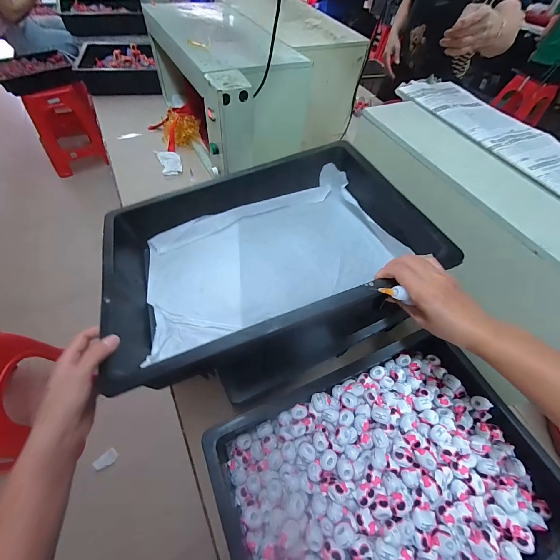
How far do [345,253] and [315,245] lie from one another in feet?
0.180

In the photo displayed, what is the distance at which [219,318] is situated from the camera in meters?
0.416

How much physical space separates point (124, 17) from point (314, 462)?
2137 millimetres

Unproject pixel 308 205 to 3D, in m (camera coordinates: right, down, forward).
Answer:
(0.056, -0.145, 0.521)

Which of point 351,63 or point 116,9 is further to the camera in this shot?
point 116,9

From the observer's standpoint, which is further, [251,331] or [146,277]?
[146,277]

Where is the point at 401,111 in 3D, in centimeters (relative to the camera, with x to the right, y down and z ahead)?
(25.6, -35.6, 56.5)

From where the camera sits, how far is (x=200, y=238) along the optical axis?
50.8 cm

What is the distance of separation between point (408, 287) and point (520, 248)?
0.235 metres

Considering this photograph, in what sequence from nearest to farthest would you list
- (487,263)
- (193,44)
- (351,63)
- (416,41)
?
(487,263)
(193,44)
(351,63)
(416,41)

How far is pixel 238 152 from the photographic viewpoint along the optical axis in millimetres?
667

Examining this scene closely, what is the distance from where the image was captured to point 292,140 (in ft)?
2.533

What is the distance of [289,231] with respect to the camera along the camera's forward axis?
19.89 inches

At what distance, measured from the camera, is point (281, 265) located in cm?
46.7

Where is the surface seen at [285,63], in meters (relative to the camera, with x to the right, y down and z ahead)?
(0.011, -0.519, 0.638)

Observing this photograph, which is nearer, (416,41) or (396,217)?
(396,217)

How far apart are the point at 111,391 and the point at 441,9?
1.352 metres

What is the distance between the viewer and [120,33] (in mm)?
1415

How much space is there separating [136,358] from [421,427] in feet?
1.406

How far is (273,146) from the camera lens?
0.742m

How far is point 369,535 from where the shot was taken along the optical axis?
326 millimetres

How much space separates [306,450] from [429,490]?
0.525 feet

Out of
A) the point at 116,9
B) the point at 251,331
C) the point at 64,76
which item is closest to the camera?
the point at 251,331
